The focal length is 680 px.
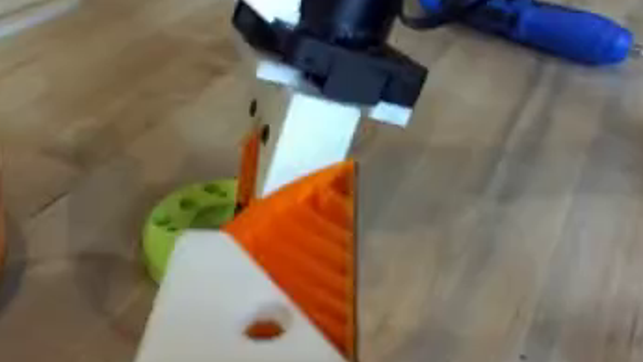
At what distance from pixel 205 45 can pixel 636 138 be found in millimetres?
374

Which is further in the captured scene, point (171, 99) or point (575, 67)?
point (575, 67)

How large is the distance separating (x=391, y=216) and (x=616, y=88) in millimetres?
298

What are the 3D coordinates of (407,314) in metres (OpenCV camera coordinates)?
(0.048, 0.073, 0.371)

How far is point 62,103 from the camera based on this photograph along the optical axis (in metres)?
0.513

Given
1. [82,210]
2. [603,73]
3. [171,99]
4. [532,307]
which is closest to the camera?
[532,307]

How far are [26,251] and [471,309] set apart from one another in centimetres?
25.1

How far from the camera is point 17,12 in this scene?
597 mm

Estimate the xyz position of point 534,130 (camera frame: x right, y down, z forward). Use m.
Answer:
(0.170, -0.040, 0.532)

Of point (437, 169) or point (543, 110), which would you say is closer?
point (437, 169)

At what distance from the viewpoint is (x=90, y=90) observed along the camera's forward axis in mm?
530

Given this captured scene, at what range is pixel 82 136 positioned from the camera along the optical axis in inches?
18.90

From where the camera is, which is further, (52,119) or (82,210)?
(52,119)

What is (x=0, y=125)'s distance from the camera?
1.585 ft

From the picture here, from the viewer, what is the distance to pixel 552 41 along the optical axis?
621 millimetres

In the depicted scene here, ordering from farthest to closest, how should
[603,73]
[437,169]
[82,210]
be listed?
[603,73] > [437,169] > [82,210]

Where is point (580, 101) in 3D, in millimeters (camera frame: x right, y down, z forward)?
(225, -69, 578)

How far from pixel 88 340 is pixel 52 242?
0.079 meters

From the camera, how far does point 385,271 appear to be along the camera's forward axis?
39.6cm

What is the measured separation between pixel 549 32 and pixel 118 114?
0.389 m

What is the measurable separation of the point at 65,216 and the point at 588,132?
1.289 feet

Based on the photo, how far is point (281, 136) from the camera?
28.5 cm

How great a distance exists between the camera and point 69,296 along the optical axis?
0.365 meters
